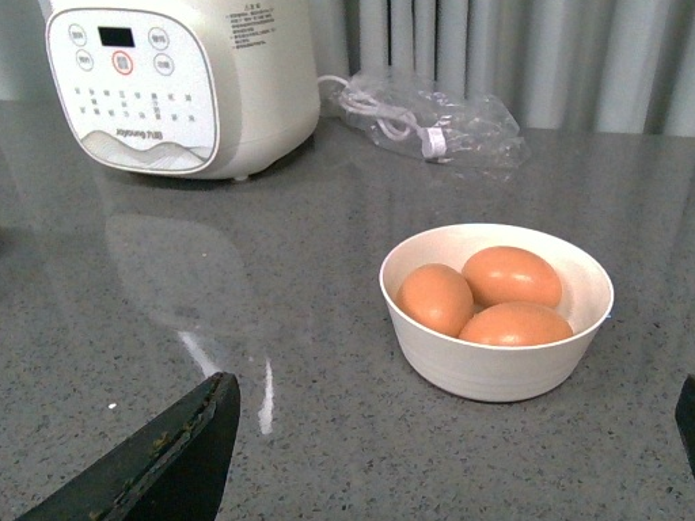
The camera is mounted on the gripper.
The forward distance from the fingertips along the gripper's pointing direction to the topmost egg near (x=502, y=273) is 0.18 meters.
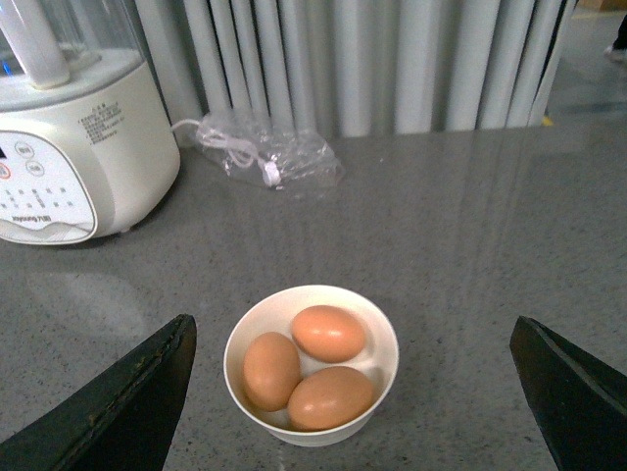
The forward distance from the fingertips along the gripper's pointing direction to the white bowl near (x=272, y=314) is 0.15 meters.
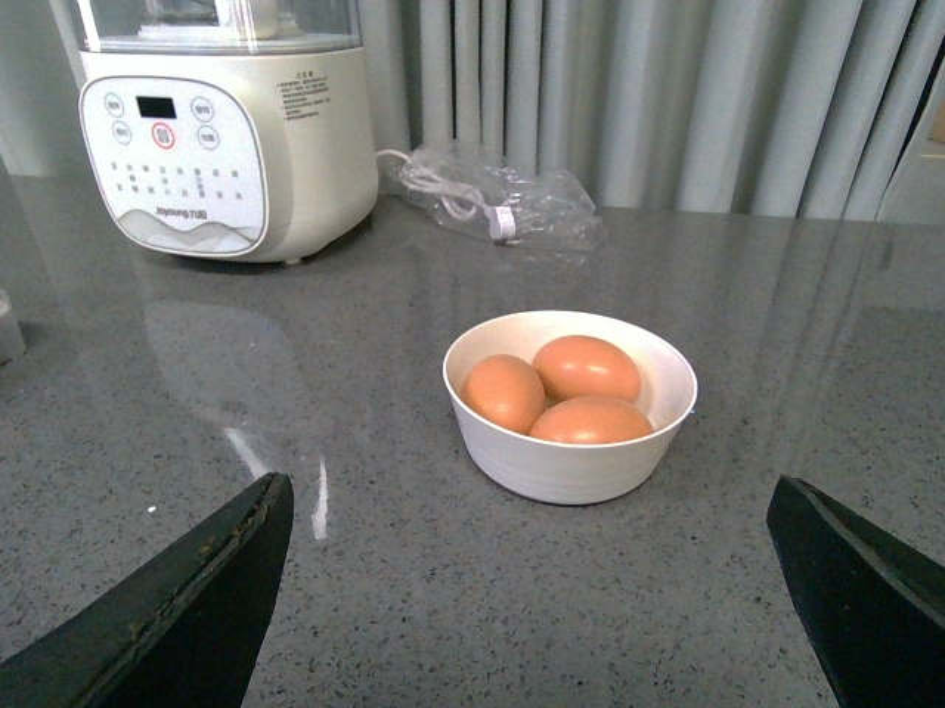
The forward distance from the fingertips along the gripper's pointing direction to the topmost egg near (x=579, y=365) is 0.18 meters.
